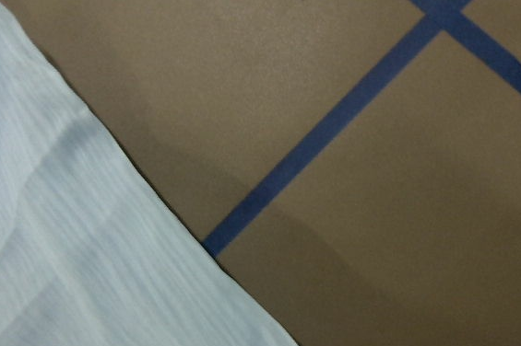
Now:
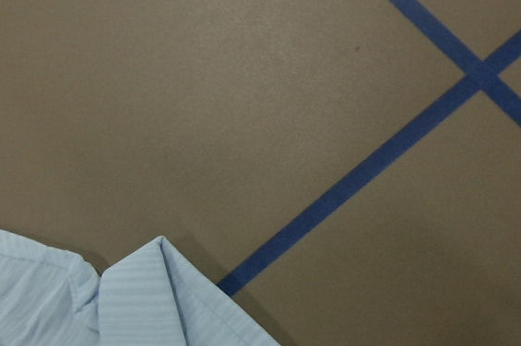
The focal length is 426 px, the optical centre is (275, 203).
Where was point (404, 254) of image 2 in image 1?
[372, 220]
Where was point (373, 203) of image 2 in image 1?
[335, 168]
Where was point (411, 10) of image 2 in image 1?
out of view
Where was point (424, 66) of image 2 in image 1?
[378, 9]
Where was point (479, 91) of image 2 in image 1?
[442, 31]
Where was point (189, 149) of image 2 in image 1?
[131, 129]
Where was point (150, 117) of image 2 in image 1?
[87, 98]
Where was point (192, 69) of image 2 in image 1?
[126, 40]
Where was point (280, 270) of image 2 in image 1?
[241, 250]
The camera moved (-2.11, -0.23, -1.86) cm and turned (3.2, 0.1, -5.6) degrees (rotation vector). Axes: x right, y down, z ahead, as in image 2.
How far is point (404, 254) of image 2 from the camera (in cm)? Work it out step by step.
In image 1: (372, 220)
Lens distortion: small
Corrected for the turn = (372, 220) rotated by (-3.2, -0.1, 5.6) degrees = (368, 253)
Disparity in x = 368 - 404 = -36 px
Pixels from centre = 368 - 275 = 93 px
Depth = (focal length * move right - pixels from centre * move ahead) / disparity = (426 * (-2.11) - 93 * (-1.86)) / (-36) = (-898.86 - (-172.98)) / (-36) = -725.88 / (-36) = 20.2 cm
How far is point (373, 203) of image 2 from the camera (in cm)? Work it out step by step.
In image 1: (335, 168)
Lens distortion: small
Corrected for the turn = (335, 168) rotated by (-3.2, -0.1, 5.6) degrees = (336, 198)
Disparity in x = 336 - 373 = -37 px
Pixels from centre = 336 - 275 = 61 px
Depth = (focal length * move right - pixels from centre * move ahead) / disparity = (426 * (-2.11) - 61 * (-1.86)) / (-37) = (-898.86 - (-113.46)) / (-37) = -785.4 / (-37) = 21.2 cm
